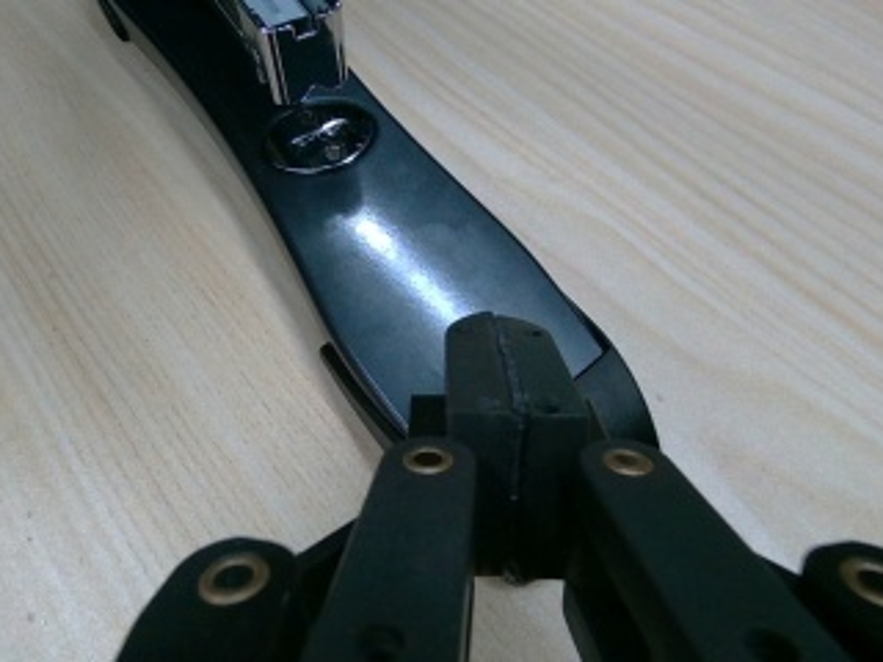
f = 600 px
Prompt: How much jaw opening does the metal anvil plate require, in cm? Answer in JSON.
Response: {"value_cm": 2.5}

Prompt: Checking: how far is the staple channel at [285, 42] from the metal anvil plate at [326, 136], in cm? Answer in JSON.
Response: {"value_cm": 2.7}

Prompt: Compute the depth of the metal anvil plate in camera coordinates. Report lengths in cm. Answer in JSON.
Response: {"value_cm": 14.6}

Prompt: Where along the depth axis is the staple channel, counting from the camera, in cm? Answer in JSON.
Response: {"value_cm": 12.1}

